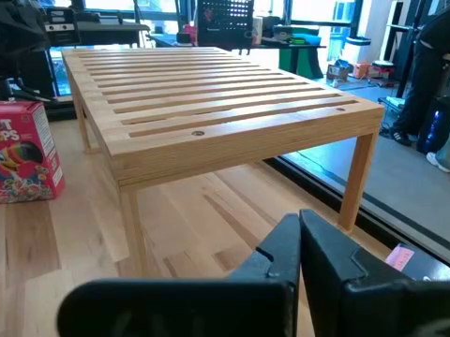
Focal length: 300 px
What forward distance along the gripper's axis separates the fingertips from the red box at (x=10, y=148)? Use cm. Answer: 25.0
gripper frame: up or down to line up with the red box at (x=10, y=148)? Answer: down
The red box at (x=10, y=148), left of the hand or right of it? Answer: left
